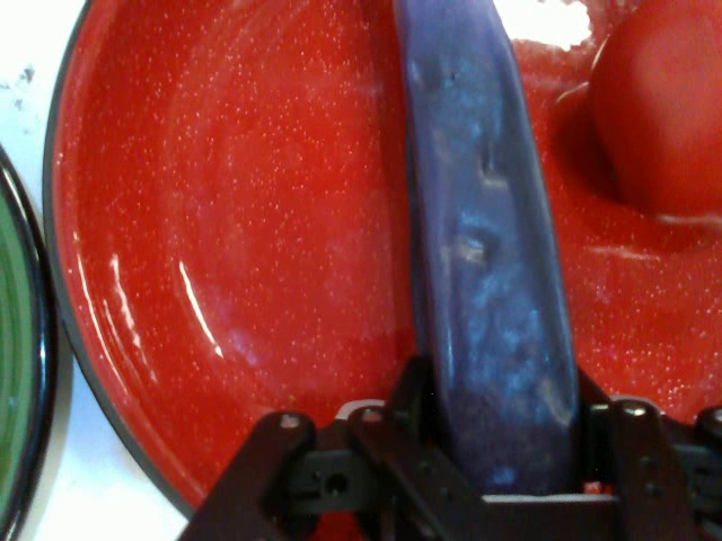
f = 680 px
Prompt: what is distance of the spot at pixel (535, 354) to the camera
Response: About 6.3 in.

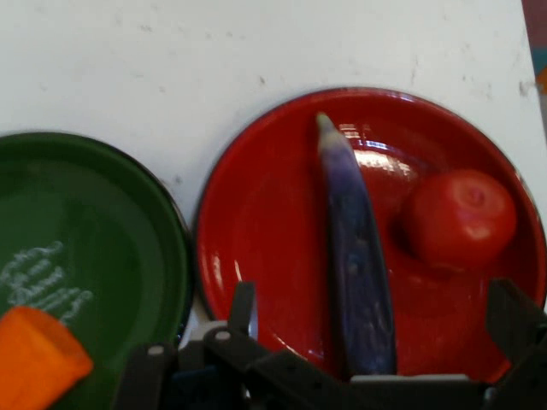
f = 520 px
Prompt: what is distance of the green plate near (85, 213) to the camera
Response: About 14.9 in.

